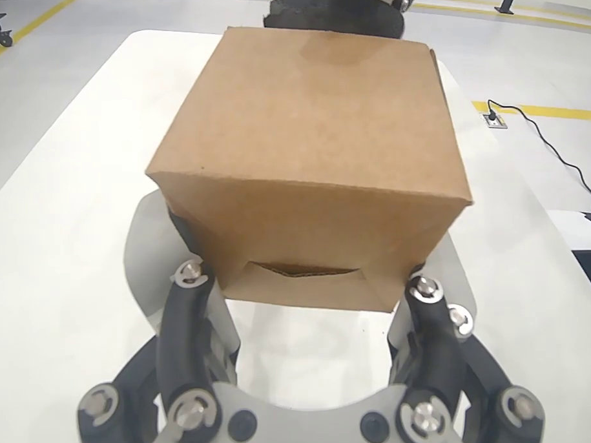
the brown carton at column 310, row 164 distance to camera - 78 mm
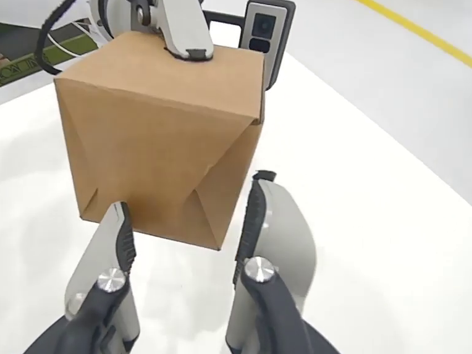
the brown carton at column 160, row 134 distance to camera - 122 mm
